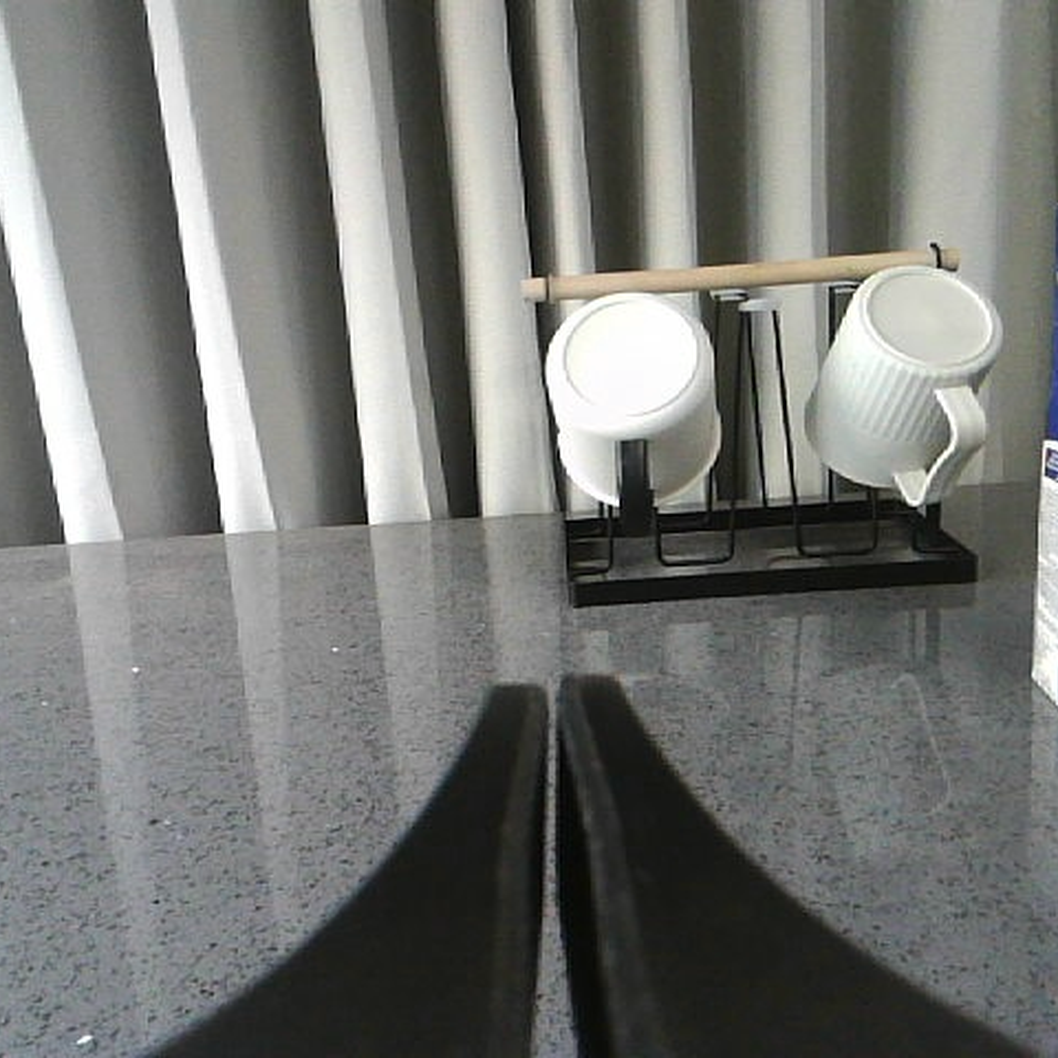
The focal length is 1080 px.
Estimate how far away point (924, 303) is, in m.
0.544
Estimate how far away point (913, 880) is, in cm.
35.0
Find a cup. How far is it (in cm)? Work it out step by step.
Pixel: (893, 406)
Opposite edges: (869, 485), (955, 277)
Apparent span = √((955 − 869)² + (485 − 277)²) = 225 px
Actual span ≈ 11.9 cm
Depth = focal length × actual span ÷ apparent span = 1080 × 11.9 ÷ 225 = 57.1 cm
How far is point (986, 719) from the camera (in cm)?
44.6
